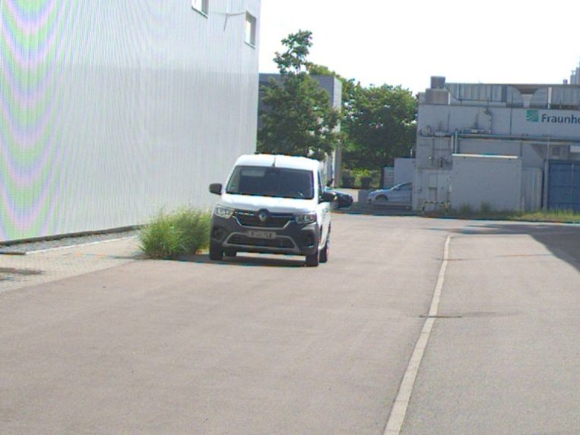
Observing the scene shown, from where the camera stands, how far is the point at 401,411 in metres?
17.1

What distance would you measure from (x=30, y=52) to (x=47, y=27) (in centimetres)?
160

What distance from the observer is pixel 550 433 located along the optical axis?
15.7 m

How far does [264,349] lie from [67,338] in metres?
1.69

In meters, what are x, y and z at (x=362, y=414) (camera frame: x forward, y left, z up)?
(16.80, -0.47, -1.26)

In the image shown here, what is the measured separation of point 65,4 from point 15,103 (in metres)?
4.26

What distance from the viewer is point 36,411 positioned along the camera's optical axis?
50.8 ft

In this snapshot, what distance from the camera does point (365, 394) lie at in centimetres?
1814

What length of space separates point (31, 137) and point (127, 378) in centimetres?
2351

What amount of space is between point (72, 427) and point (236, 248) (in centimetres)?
2827

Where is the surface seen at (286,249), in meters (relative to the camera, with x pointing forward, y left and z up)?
(42.74, 0.06, -0.52)

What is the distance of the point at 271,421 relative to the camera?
16.0 metres

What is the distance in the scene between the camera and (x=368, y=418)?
16453mm

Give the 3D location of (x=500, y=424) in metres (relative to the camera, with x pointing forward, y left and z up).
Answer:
(16.37, -1.32, -1.29)

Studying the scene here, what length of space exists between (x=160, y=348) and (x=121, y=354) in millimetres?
1211

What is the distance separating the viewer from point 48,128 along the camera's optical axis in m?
42.8

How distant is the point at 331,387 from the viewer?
730 inches

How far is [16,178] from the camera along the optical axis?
4023 cm
